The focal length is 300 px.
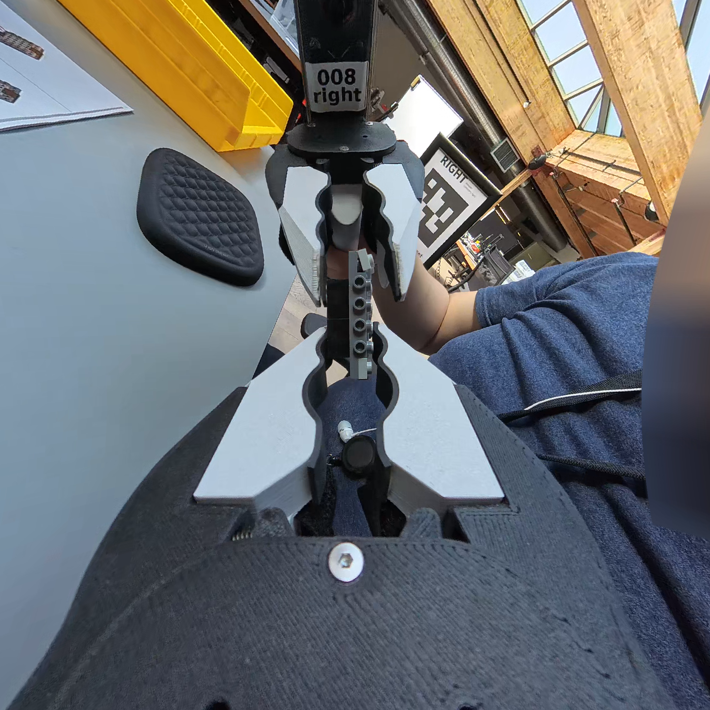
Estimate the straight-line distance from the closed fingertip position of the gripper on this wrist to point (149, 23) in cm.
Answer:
53.0

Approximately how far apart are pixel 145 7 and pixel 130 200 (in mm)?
297

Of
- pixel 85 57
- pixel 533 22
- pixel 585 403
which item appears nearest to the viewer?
pixel 585 403

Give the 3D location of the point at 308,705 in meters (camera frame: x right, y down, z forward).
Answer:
(-0.006, 0.044, 0.037)

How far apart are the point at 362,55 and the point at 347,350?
0.185 meters

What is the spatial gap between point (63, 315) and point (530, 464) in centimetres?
26.2

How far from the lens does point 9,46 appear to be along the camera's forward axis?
281mm

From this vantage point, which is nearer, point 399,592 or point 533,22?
point 399,592

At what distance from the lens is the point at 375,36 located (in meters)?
0.170

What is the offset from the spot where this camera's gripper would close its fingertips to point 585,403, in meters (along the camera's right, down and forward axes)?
(0.180, 0.052, 0.079)

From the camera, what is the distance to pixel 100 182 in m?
0.269

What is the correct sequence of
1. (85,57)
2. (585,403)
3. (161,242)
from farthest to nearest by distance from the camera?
(85,57), (161,242), (585,403)

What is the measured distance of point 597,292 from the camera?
299 millimetres

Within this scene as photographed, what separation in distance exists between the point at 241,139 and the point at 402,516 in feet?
1.774

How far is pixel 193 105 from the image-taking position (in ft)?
1.392

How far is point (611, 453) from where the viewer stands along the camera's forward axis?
0.664 ft

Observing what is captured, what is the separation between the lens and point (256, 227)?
382 mm

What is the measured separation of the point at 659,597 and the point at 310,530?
196 mm

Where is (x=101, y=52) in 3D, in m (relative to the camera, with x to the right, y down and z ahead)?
(-0.329, -0.393, 0.387)

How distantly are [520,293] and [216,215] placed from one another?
376 mm

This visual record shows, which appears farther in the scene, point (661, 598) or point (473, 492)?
point (661, 598)

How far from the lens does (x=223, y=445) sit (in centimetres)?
7.6

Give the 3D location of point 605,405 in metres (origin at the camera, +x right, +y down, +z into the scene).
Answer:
(0.186, 0.038, 0.221)

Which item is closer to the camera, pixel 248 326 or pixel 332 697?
pixel 332 697

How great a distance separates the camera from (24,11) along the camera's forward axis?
0.324m

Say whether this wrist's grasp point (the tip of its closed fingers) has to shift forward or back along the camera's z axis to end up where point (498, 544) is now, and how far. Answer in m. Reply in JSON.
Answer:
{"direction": "back", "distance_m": 0.097}

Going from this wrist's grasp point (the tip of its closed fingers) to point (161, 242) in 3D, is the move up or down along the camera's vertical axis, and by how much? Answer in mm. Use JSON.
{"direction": "up", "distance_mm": 88}
